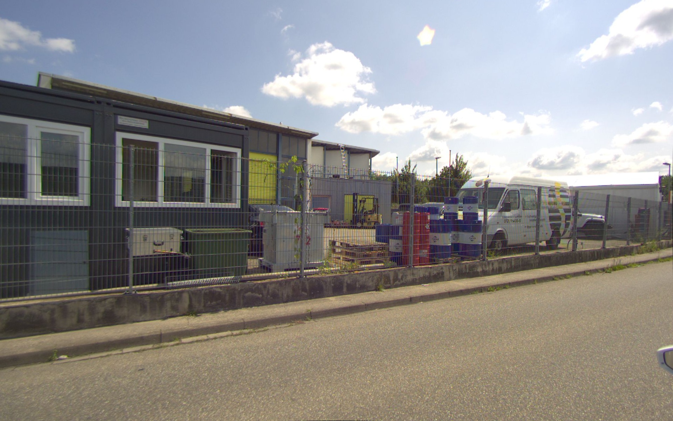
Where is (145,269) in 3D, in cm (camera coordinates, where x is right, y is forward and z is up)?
(-300, 535, -84)

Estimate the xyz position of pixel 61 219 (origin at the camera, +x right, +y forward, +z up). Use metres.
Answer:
(-3.53, 4.40, -0.07)

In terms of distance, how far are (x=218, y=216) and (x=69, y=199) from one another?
1966mm

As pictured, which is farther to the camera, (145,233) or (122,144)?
(145,233)

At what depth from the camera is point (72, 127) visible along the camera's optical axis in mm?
4744

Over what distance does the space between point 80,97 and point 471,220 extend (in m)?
8.18

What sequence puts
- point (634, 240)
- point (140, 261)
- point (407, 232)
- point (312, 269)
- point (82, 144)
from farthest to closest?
point (634, 240) > point (407, 232) > point (312, 269) > point (140, 261) > point (82, 144)

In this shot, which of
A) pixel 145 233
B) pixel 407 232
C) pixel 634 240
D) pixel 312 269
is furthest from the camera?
pixel 634 240

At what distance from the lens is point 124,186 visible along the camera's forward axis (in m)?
4.53

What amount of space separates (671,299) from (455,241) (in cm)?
413

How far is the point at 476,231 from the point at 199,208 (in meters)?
6.61

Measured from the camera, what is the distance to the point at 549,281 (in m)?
7.78

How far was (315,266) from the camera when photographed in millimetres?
6347

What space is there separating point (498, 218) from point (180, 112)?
29.1 ft

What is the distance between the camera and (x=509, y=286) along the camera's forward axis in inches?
284

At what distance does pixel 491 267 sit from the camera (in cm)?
859

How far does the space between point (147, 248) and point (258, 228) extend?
243 cm

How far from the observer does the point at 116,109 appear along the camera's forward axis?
199 inches

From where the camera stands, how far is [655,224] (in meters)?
17.0

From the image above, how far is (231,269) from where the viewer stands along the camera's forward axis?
559 centimetres

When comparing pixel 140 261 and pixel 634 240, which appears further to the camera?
pixel 634 240

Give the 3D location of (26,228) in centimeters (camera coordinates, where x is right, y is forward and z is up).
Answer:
(-373, 412, -18)
